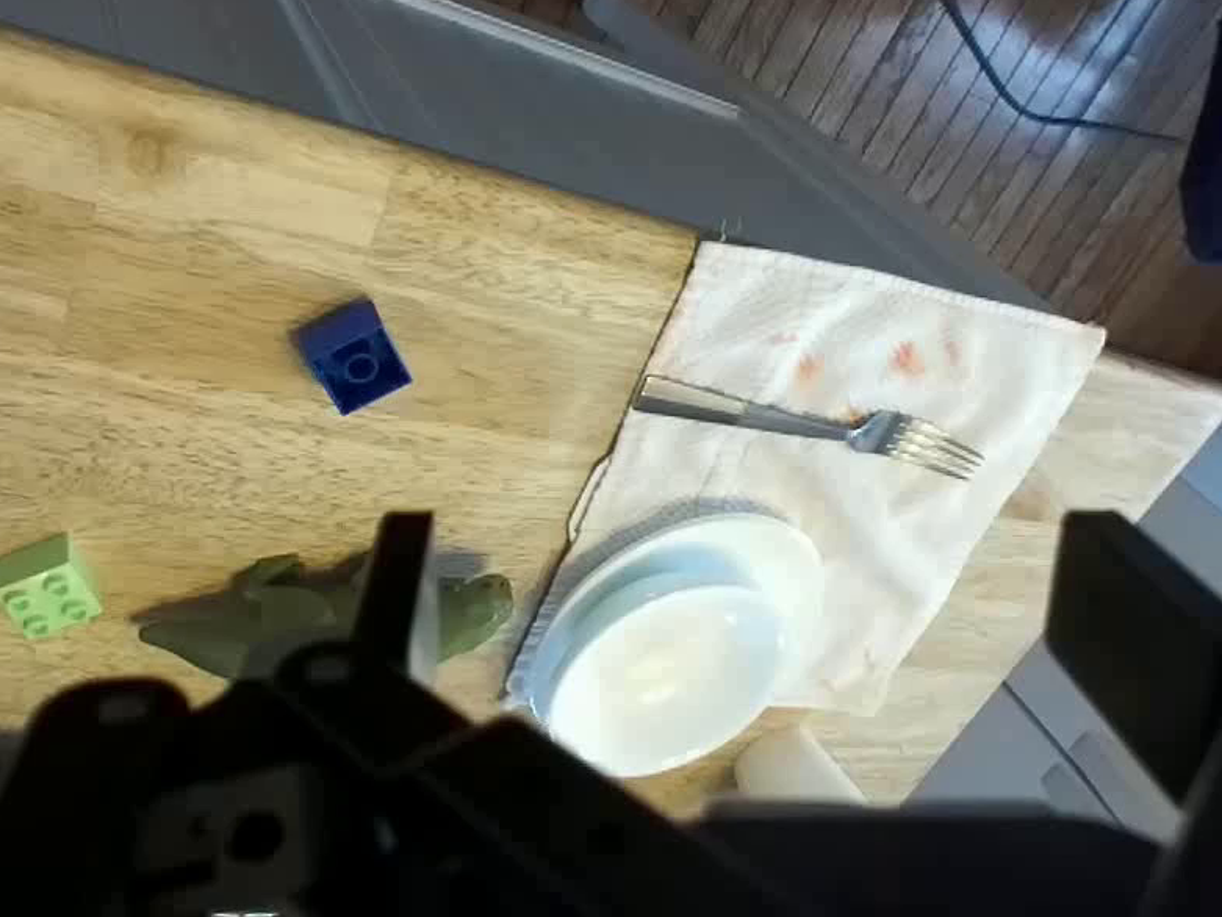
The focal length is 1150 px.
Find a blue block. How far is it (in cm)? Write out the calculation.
Pixel: (354, 356)
Edge pixels: (326, 310), (374, 403)
Apparent size = √((374 - 326)² + (403 - 310)²) = 105 px
Actual size ≈ 4.2 cm
Depth = focal length × actual size / apparent size = 1150 × 4.2 / 105 = 46.0 cm
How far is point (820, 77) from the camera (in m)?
1.611
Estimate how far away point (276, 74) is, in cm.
45.6
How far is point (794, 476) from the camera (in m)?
0.584
